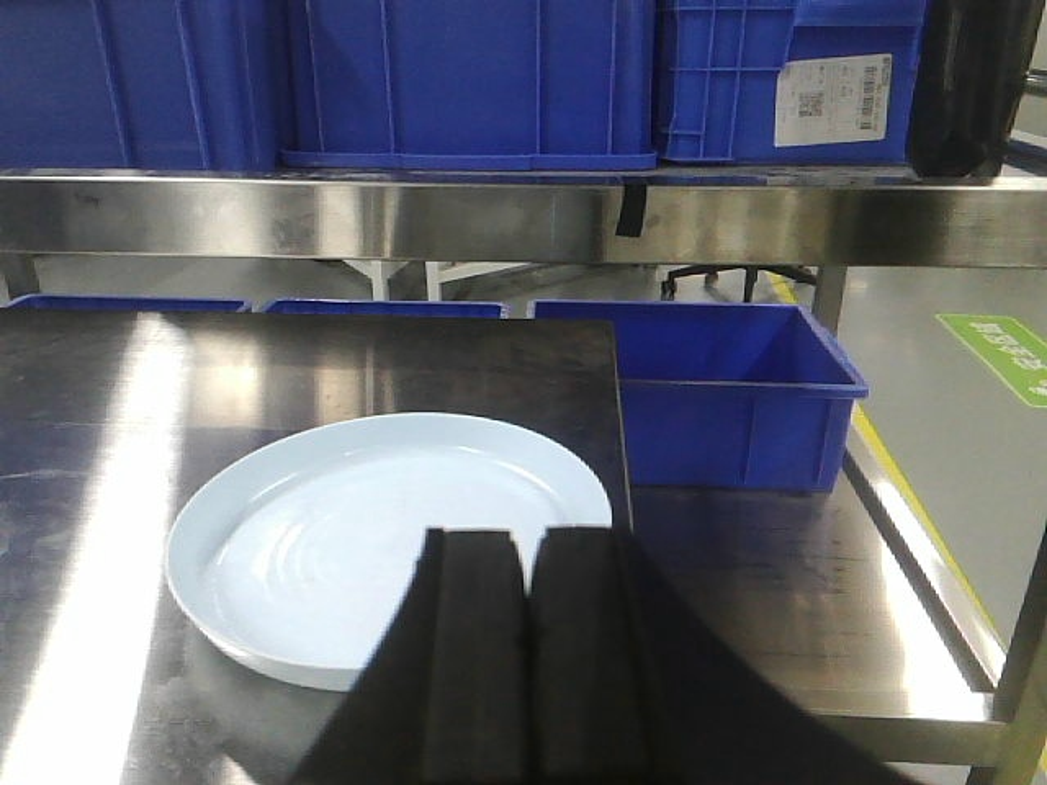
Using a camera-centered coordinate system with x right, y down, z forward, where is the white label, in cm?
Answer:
[27.6, -23.9, 73.0]
